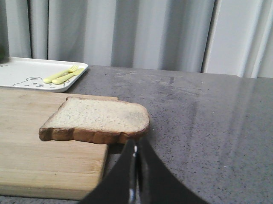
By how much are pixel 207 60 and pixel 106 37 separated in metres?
0.362

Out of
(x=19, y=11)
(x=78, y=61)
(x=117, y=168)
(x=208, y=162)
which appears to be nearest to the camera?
(x=117, y=168)

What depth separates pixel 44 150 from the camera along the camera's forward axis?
0.248 metres

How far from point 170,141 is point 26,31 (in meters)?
0.638

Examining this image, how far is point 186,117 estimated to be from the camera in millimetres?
398

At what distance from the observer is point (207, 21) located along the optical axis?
0.693 meters

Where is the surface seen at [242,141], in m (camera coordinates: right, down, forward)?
(0.167, 0.070, 0.330)

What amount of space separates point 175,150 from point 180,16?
0.543 meters

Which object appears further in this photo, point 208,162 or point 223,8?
point 223,8

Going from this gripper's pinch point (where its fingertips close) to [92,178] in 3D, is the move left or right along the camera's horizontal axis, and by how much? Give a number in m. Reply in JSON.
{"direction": "left", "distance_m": 0.046}

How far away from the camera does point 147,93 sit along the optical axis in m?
0.507

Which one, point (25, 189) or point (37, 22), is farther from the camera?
point (37, 22)

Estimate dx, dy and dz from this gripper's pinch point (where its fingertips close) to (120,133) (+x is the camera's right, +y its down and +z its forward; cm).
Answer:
(-2.2, 1.4, 15.2)

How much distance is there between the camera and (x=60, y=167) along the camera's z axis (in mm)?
223

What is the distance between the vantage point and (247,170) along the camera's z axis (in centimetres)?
26.7

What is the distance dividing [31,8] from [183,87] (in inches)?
21.52

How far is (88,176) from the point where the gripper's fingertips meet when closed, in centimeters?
11.9

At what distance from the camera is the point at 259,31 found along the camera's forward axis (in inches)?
26.54

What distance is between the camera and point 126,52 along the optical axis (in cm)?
75.0

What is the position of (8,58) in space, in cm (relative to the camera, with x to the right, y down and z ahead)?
(-40.8, -12.6, 68.2)

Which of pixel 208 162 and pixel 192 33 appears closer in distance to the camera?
pixel 208 162

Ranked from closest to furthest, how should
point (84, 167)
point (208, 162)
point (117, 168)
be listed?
point (117, 168) → point (84, 167) → point (208, 162)

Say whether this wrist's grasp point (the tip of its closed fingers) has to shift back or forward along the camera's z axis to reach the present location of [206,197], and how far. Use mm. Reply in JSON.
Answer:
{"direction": "forward", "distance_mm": 105}

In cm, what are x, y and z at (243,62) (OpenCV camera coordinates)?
(36.4, -11.7, 71.0)

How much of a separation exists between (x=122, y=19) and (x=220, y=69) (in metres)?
0.383

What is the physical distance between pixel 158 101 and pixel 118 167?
0.386 metres

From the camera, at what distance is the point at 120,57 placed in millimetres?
754
